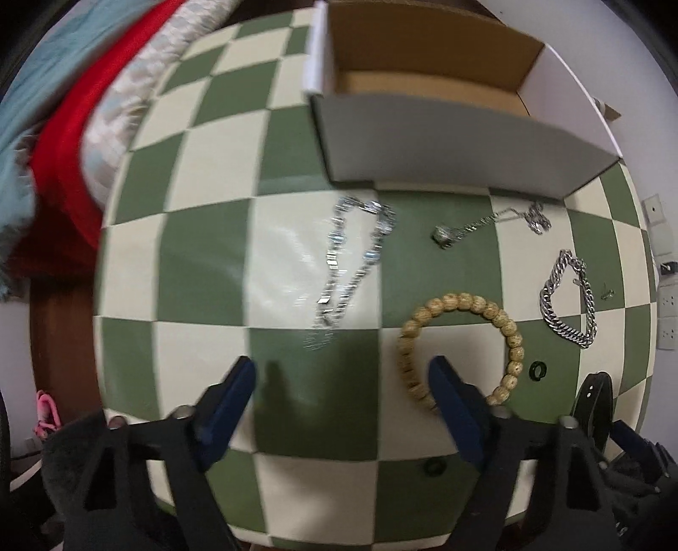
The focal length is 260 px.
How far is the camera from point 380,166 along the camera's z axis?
0.129 meters

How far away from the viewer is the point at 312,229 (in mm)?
146

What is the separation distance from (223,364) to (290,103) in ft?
0.625

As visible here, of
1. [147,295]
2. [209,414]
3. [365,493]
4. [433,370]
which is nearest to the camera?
[209,414]

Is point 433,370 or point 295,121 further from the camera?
point 295,121

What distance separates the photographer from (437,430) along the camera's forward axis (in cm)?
12.8

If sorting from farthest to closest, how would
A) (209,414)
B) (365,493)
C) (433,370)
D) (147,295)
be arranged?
(147,295)
(365,493)
(433,370)
(209,414)

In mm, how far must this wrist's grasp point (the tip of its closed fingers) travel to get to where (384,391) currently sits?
32

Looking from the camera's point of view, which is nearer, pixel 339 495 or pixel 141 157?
pixel 339 495

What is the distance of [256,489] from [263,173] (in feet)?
0.695

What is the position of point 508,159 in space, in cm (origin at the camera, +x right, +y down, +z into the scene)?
(9.0, -7.0, 10.7)

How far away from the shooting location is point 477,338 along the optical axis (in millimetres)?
133

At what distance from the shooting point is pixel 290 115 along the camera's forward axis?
0.158 m

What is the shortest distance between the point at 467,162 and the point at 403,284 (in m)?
0.078

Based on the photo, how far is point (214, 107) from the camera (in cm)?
16.5

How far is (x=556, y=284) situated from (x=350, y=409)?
157mm

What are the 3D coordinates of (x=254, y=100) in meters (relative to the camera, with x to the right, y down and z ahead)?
(-0.071, -0.153, 0.163)

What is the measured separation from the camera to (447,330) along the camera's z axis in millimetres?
134

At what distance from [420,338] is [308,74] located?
0.456 feet

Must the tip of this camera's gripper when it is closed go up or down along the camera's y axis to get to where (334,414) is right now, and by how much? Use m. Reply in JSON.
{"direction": "down", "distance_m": 0.036}

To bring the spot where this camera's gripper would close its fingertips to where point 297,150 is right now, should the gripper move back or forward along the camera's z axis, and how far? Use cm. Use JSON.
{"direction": "forward", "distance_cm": 2.3}

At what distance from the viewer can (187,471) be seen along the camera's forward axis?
0.045 m

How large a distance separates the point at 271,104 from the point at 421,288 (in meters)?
0.176

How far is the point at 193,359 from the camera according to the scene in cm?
14.1

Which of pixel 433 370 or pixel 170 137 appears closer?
pixel 433 370

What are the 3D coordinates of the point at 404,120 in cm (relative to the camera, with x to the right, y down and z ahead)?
(2.7, -7.1, 9.1)

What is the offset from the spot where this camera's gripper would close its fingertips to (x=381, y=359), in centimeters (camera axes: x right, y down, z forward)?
(2.2, 0.4, 0.5)
